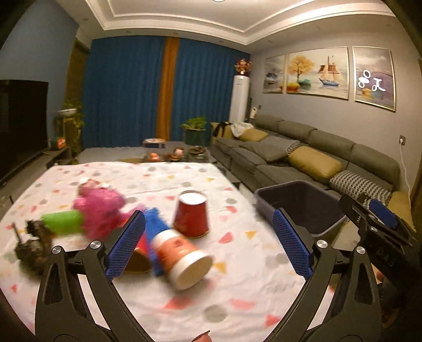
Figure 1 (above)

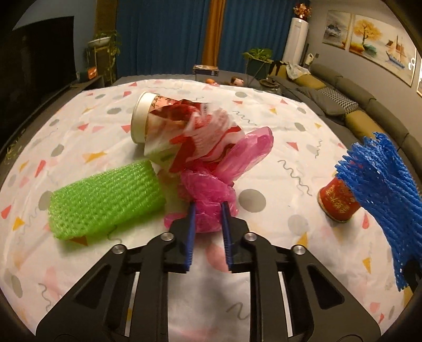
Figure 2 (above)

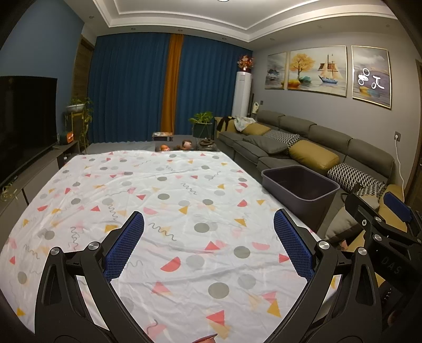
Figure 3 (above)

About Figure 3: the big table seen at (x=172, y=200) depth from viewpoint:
405 millimetres.
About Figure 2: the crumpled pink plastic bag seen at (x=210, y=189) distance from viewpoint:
120 millimetres.
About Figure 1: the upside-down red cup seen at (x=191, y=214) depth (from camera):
283 millimetres.
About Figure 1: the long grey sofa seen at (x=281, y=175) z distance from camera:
1420 millimetres.
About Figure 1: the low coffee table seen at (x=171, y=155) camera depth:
1403 millimetres.
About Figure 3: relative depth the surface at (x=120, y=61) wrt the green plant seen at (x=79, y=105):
779 millimetres.
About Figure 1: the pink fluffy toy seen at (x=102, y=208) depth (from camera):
198 millimetres.
